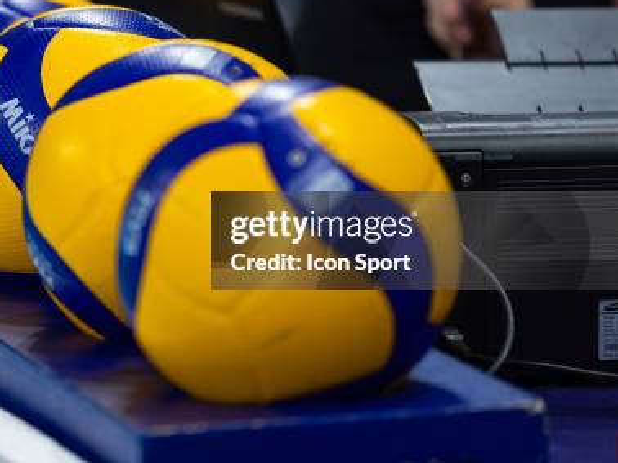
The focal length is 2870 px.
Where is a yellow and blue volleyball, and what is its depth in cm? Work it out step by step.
Pixel: (285, 318)
Opposite edges: (141, 347), (429, 148)
Apparent size = sqrt((429 - 141)^2 + (347 - 148)^2) = 350 px
Actual size: about 22.3 cm
Distance from the camera = focal length * actual size / apparent size = 2870 * 22.3 / 350 = 182.9 cm
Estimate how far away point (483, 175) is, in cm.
204.9
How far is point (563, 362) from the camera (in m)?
2.09
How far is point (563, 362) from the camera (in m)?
2.09
